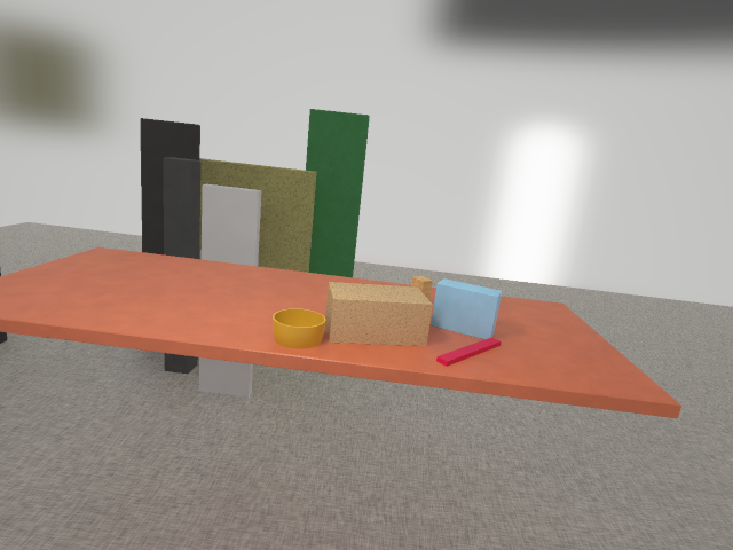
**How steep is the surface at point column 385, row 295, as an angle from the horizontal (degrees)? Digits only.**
0

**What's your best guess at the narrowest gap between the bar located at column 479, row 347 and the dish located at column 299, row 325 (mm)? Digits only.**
236

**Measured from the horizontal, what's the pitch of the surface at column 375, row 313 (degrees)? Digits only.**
90

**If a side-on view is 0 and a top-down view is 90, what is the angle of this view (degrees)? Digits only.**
15

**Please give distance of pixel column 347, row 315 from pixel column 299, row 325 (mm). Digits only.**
123

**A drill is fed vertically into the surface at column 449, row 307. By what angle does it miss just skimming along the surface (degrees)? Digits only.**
0

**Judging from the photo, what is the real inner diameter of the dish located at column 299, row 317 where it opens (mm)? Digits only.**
102

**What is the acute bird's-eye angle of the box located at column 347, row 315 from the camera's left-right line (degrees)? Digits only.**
9

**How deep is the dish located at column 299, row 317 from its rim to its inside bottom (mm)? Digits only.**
44

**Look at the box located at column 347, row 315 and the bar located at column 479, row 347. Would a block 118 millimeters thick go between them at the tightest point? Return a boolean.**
False

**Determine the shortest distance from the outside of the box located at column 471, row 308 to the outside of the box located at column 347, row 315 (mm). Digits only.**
48

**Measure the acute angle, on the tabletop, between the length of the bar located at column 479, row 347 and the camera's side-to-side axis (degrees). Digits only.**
43

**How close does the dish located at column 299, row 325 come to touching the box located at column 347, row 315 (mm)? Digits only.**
11

